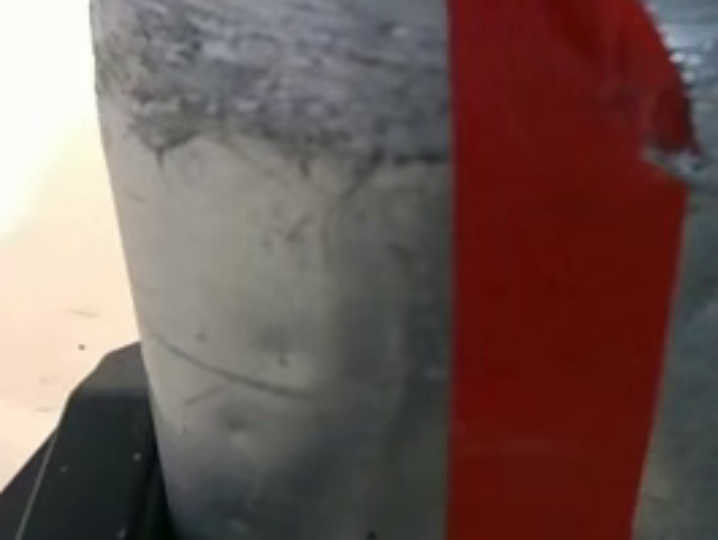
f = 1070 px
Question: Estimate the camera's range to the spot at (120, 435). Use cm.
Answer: 7.1 centimetres

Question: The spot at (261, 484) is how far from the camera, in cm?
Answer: 5.9 centimetres

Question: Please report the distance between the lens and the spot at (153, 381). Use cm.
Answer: 6.5 centimetres

